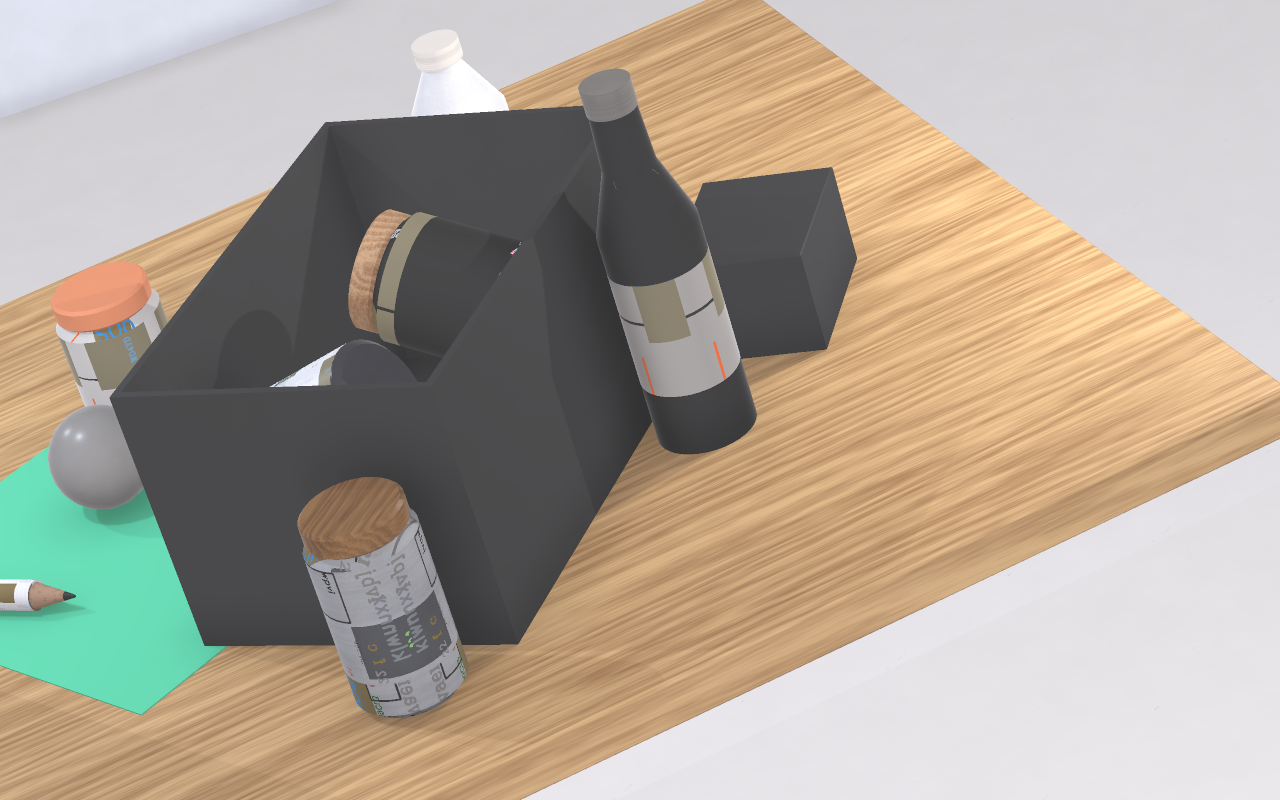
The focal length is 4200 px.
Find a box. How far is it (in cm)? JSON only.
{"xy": [779, 257], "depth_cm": 246.4}
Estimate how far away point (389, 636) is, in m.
2.241
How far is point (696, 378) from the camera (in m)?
2.404
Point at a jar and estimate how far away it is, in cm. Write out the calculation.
Position in the image: (423, 278)
Endpoints: (411, 348), (447, 220)
Apparent size = √((447 - 411)² + (348 - 220)²) = 133 px
Real size ≈ 7.6 cm
Depth = focal length × real size / apparent size = 4200 × 7.6 / 133 = 240.0 cm
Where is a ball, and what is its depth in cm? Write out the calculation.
Position in the image: (93, 459)
Endpoints: (71, 413), (107, 508)
Apparent size = √((107 - 71)² + (508 - 413)²) = 102 px
Real size ≈ 6.1 cm
Depth = focal length × real size / apparent size = 4200 × 6.1 / 102 = 251.2 cm
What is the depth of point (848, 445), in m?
2.394
